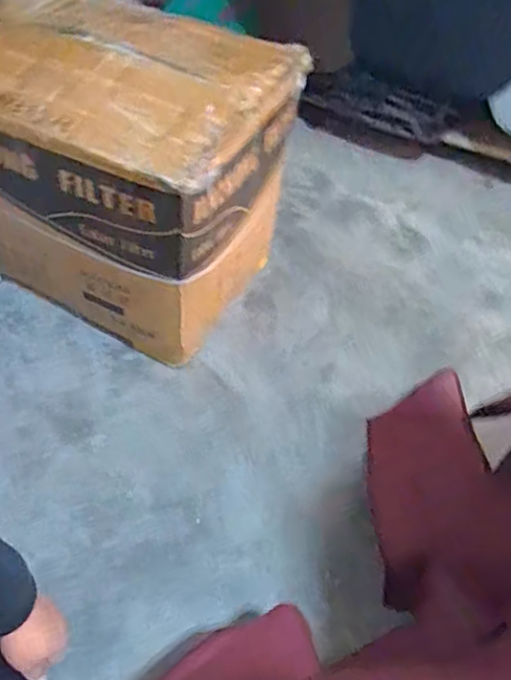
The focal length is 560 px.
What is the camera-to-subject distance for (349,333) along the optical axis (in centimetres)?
161.2

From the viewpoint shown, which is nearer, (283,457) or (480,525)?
(480,525)

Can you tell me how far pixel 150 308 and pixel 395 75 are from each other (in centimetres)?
117.8

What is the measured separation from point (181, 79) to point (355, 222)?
0.823m

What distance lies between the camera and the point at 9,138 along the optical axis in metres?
1.058

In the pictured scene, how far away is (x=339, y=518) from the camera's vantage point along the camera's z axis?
1.280 metres

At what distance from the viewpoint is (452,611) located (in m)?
1.037

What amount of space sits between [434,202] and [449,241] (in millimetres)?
160

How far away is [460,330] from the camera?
1578 millimetres

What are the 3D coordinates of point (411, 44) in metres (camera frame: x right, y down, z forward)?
(0.444, -0.881, 1.841)

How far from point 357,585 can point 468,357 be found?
756 mm

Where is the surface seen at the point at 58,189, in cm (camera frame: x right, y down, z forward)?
(-41.0, -30.9, 111.2)

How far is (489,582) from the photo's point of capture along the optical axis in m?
1.023

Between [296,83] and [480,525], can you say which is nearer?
[480,525]

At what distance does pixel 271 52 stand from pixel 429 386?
0.813 meters

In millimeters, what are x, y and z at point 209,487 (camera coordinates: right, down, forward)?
(-112, 340, 1255)

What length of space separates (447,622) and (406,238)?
1.174 metres

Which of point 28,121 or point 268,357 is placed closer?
point 28,121

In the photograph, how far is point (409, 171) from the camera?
6.538ft

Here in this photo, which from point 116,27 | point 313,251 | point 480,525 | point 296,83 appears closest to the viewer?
point 480,525

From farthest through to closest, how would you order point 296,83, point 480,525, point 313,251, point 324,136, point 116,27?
1. point 324,136
2. point 313,251
3. point 116,27
4. point 296,83
5. point 480,525

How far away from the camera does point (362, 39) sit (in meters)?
1.866

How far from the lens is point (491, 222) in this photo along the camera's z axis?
191.9 centimetres
